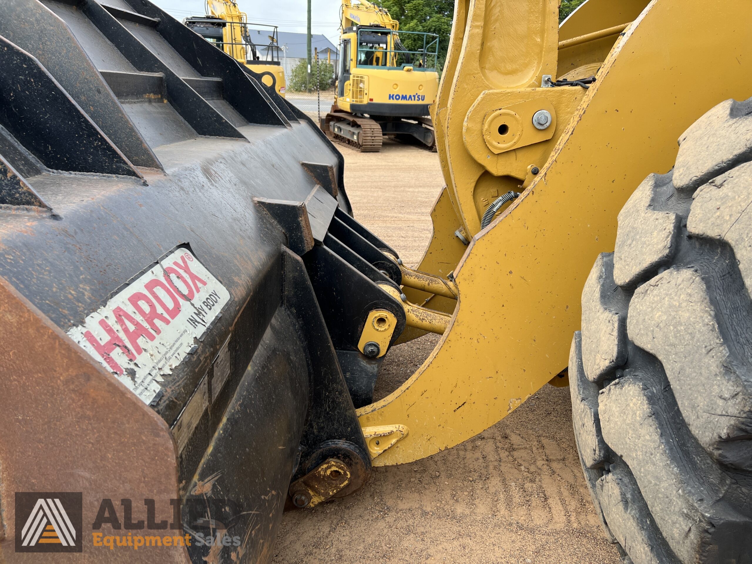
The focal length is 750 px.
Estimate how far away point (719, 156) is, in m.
2.177
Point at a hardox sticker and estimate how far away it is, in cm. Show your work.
Position in the image: (153, 322)
Opposite edges: (104, 366), (211, 273)
Size in the image = √((211 − 104)² + (366 − 273)²) = 142 px
Real size ≈ 36.0 cm
Depth = focal length × real size ÷ size in the image = 750 × 36.0 ÷ 142 = 190.1 cm
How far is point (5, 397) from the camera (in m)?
1.629
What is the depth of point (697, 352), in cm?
197.9
